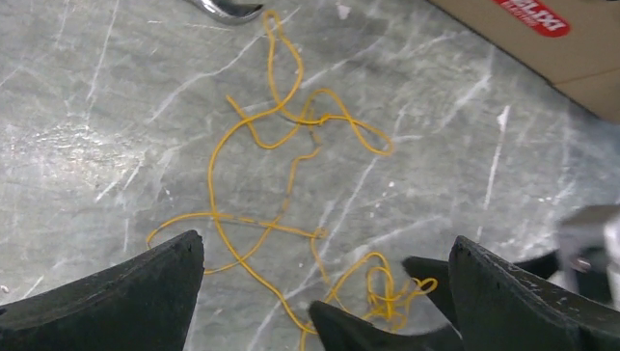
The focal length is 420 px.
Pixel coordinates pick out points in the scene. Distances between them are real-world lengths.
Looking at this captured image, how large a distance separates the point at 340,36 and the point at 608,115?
294 mm

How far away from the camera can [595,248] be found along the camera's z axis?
153 millimetres

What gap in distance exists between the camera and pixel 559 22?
0.977 ft

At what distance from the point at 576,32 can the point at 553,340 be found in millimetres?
310

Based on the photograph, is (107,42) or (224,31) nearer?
(107,42)

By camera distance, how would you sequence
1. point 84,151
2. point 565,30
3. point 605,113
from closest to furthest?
point 84,151 → point 565,30 → point 605,113

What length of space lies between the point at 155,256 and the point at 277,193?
0.177 m

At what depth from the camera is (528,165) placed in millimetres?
382

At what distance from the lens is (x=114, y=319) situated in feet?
0.304

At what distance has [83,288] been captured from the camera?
9.4cm

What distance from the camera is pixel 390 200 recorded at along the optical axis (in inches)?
12.80

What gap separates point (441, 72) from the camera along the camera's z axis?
1.141 feet

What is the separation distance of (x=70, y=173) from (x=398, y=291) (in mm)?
240

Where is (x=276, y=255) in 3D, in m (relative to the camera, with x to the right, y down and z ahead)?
(-0.023, 0.055, 0.289)

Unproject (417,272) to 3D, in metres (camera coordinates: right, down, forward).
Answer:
(0.083, 0.074, 0.312)

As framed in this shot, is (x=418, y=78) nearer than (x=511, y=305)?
No

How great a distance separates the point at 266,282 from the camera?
0.939ft

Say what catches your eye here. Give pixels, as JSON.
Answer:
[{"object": "yellow-orange cables", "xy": [273, 165]}]
